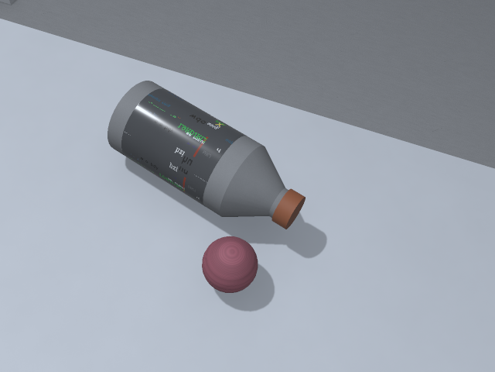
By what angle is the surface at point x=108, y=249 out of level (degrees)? About 0°
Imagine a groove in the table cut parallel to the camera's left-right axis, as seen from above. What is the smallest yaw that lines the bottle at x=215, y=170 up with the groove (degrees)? About 33°
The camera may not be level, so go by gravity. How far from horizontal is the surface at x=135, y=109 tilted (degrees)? About 23°
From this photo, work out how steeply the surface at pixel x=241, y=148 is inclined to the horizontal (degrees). About 9°
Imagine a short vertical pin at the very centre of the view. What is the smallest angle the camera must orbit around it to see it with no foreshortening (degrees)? About 56°
